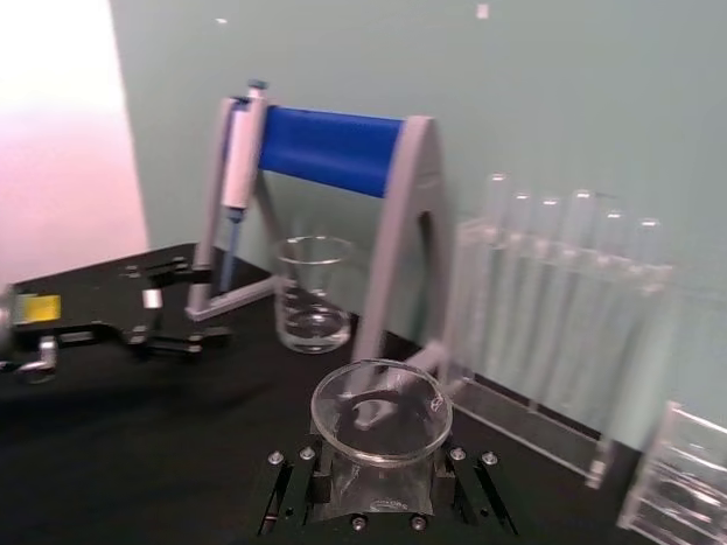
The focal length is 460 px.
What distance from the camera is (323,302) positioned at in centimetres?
52.0

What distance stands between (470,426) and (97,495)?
317mm

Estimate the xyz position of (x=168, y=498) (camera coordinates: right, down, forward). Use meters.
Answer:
(-0.149, 0.173, 0.346)

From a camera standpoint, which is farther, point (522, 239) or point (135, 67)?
point (135, 67)

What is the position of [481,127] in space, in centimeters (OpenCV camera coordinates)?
(11.1, -13.7, 43.4)

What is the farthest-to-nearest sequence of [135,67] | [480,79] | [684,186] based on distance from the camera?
1. [135,67]
2. [480,79]
3. [684,186]

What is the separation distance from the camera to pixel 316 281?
502 mm

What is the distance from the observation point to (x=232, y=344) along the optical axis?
1.789ft

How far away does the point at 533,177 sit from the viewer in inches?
16.27

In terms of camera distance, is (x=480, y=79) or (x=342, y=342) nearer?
(x=480, y=79)

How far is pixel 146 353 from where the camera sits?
0.351 meters

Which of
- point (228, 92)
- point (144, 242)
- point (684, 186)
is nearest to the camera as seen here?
point (684, 186)

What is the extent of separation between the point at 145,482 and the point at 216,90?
57.6 centimetres

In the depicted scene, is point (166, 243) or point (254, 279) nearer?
point (254, 279)

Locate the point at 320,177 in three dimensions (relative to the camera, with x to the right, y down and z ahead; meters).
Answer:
(-0.042, -0.093, 0.451)

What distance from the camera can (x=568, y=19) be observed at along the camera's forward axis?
0.358 m

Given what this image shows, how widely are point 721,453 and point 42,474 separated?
21.13 inches

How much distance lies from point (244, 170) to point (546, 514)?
1.392 ft

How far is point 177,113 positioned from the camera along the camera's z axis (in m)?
0.814

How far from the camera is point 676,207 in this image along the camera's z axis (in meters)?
0.344

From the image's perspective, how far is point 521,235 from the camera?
38.1 centimetres

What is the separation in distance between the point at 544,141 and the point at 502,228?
8.5cm

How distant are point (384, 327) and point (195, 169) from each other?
577 mm
